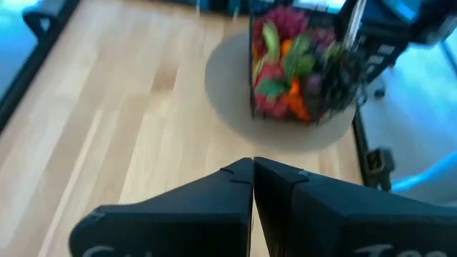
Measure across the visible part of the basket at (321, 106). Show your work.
True size ≈ 22.7 cm
Edges: (249, 62), (363, 62)
Apparent size = 363 - 249 = 114 px
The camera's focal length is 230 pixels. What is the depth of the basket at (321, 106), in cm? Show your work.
Distance from the camera = focal length · true size / apparent size = 230 · 22.7 / 114 = 45.8 cm
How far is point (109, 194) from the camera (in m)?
0.40
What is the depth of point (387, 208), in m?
0.05
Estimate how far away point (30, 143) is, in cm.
41.7
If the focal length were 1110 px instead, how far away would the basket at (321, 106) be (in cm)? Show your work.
Distance from the camera = focal length · true size / apparent size = 1110 · 22.7 / 114 = 221.0 cm
